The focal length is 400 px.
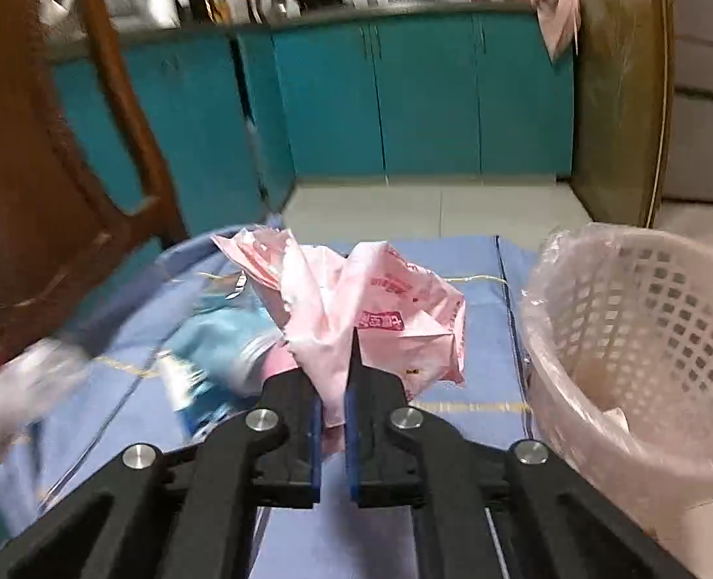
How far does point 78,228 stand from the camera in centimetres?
33.6

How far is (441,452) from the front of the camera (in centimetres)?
7.2

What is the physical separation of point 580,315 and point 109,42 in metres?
0.618

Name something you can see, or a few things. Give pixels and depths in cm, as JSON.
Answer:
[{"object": "pink plastic bag", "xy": [360, 299], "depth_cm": 11.5}, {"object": "basket", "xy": [660, 338], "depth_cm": 35.1}, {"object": "light blue bag", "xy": [222, 338], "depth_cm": 25.5}]

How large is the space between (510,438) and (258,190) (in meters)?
1.417

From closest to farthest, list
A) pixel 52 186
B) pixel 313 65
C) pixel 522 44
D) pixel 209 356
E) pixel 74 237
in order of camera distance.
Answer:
pixel 209 356 < pixel 52 186 < pixel 74 237 < pixel 522 44 < pixel 313 65

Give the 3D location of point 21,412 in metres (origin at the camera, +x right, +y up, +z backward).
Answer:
(-0.152, -0.064, -0.131)

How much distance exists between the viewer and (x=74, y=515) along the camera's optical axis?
0.048 meters

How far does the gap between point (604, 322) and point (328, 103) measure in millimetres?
1512

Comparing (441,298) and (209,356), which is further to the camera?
(209,356)

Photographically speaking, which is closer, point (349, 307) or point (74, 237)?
point (349, 307)

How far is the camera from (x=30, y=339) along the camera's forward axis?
0.266 metres

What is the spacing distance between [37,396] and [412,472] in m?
0.174

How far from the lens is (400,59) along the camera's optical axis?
141.5 cm

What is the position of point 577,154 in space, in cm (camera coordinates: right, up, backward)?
(95.1, 54.3, -145.7)

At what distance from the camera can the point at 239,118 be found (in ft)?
4.189

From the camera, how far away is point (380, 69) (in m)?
1.456

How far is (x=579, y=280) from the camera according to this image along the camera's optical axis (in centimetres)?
33.6
